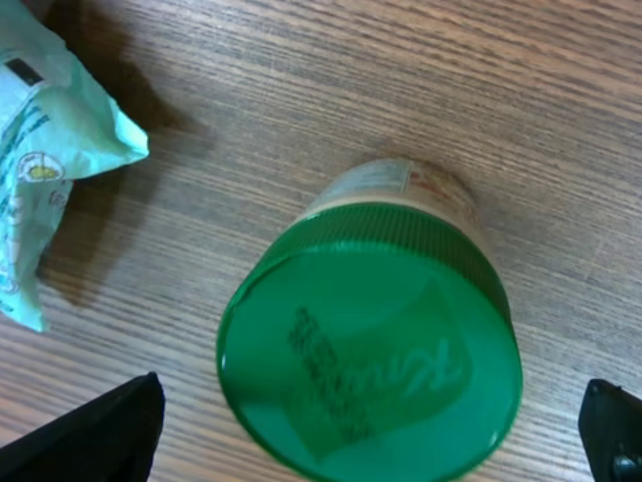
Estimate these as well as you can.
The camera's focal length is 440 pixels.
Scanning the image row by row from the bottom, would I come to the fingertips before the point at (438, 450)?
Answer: No.
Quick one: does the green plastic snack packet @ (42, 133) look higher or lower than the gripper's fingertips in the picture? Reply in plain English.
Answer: In the picture, the green plastic snack packet @ (42, 133) appears higher than the gripper's fingertips.
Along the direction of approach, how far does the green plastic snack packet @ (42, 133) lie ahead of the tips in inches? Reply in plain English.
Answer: The forward offset of the green plastic snack packet @ (42, 133) from the gripper's fingertips along the approach axis is 2.4 in.
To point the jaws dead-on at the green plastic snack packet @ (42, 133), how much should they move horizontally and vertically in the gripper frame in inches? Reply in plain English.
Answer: The planar move that aligns the end effector with the green plastic snack packet @ (42, 133) is 4.0 in to the left and 1.8 in up.
